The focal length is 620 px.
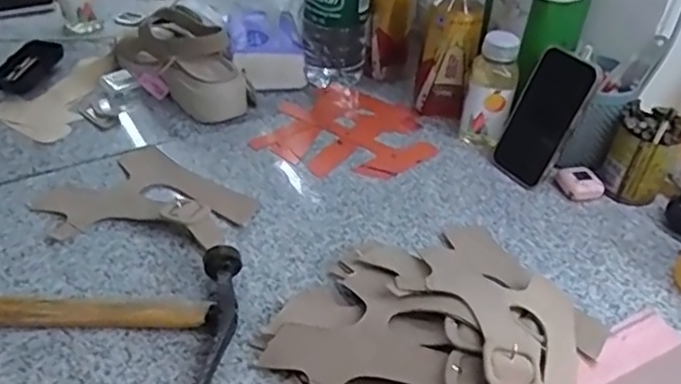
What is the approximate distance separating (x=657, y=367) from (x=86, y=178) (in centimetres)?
57.8

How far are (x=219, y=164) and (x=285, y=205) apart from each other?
101mm

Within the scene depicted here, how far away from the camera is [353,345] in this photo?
0.49m

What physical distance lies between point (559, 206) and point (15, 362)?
543mm

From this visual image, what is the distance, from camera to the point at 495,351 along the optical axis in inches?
17.66

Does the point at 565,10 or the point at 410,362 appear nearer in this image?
the point at 410,362

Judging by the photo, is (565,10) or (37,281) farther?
(565,10)

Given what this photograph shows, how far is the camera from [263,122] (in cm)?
77.2

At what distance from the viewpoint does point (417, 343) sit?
48.6cm

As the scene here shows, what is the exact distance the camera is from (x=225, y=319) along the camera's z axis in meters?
0.50

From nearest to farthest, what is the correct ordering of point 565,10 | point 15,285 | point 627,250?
point 15,285, point 627,250, point 565,10

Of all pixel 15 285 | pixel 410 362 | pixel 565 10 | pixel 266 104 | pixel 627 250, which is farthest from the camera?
pixel 266 104

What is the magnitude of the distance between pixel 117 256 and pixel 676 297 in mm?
525

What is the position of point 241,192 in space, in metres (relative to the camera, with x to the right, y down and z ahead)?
(-0.104, 0.000, 0.655)

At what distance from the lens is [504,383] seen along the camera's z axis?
43.9 centimetres

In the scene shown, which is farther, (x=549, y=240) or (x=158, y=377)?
(x=549, y=240)

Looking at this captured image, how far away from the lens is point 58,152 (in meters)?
0.71

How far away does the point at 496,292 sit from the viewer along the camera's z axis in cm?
52.5

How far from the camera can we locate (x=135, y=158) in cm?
69.8

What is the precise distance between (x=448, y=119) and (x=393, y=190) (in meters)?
0.16

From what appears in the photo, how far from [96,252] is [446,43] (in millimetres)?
455

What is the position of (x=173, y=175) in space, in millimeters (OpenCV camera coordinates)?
(-179, -18, 666)

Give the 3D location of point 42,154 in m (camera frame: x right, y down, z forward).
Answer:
(-0.335, -0.042, 0.699)
